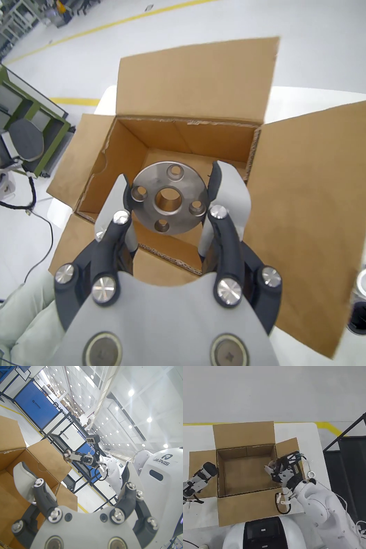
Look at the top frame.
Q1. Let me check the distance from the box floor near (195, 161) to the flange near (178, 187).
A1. Measured in 3D, the distance from the box floor near (195, 161) to the flange near (178, 187) is 32.8 centimeters.

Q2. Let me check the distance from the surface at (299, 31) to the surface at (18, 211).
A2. Measured in 3D, the distance from the surface at (299, 31) to the surface at (18, 211) is 305.0 centimeters.

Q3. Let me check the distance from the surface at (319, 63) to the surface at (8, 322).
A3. Measured in 3D, the distance from the surface at (319, 63) to the surface at (8, 322) is 215.6 centimeters.

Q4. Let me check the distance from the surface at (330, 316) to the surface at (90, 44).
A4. Measured in 3D, the distance from the surface at (330, 316) to the surface at (90, 44) is 334.4 centimeters.

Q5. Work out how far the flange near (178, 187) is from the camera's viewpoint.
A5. From the lens, the flange near (178, 187) is about 11.5 centimeters away.

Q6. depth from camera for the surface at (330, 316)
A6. The distance between the camera and the surface at (330, 316) comes out to 12.4 centimeters.

